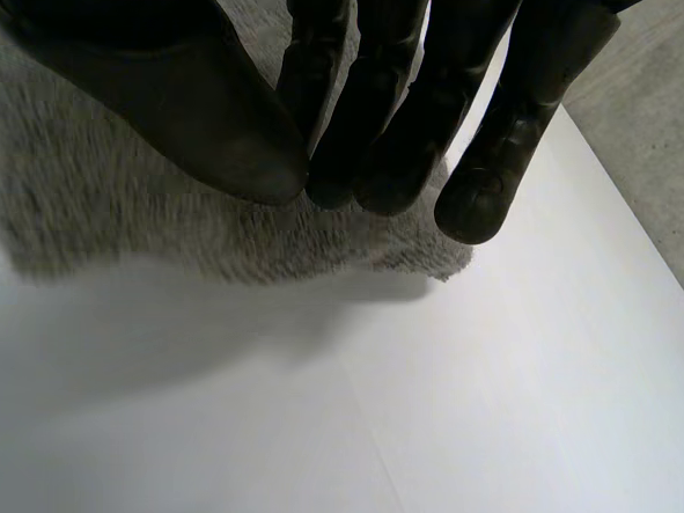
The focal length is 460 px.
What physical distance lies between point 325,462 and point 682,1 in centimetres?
63.7

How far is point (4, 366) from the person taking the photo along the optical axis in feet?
0.343

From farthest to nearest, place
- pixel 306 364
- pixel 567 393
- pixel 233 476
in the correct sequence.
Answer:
pixel 567 393 → pixel 306 364 → pixel 233 476

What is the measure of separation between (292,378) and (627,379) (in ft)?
0.923

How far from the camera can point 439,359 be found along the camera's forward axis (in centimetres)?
20.7

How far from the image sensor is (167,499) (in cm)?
11.4

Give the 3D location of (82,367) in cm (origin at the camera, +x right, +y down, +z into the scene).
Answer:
(-6.6, 2.8, 11.5)

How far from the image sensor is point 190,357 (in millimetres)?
134

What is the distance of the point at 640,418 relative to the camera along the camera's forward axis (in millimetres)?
310

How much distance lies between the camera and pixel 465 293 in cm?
24.5

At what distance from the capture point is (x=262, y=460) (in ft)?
0.439

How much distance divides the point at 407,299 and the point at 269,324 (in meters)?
0.079

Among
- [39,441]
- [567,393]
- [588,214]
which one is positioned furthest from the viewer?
[588,214]

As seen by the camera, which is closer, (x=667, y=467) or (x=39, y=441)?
(x=39, y=441)

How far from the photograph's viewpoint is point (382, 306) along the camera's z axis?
0.659 ft

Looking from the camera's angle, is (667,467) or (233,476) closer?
(233,476)

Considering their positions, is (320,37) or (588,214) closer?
(320,37)

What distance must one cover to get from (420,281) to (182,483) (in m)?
0.142

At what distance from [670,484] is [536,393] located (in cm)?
13.0

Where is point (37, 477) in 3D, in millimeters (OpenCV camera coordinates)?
(-68, 50, 100)

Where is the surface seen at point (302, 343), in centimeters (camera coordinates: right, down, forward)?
(-1.4, 3.1, 16.4)

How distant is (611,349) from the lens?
33.4 cm

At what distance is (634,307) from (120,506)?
433 millimetres
